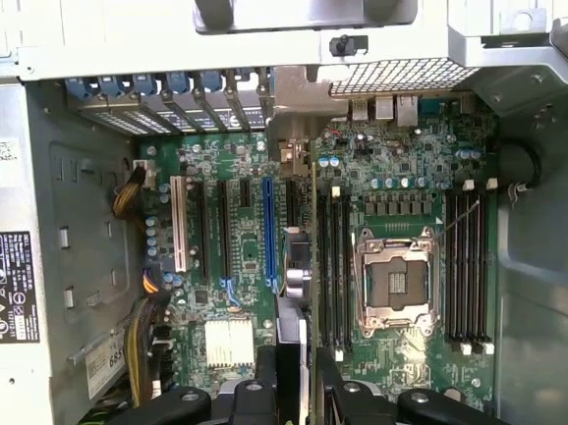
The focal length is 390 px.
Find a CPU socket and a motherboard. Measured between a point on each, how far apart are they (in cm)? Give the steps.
CPU socket: pixel (396, 272), depth: about 35.4 cm
Motherboard: pixel (389, 185), depth: about 34.1 cm
Offset across the image: about 7.8 cm
Depth offset = 35.4 - 34.1 = 1.3 cm
Distance = sqrt(offset across the image^2 + depth offset^2) = sqrt(7.8^2 + 1.3^2) = 7.9 cm
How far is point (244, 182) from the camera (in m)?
0.349
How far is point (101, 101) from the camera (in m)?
0.242
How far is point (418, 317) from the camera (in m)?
0.357
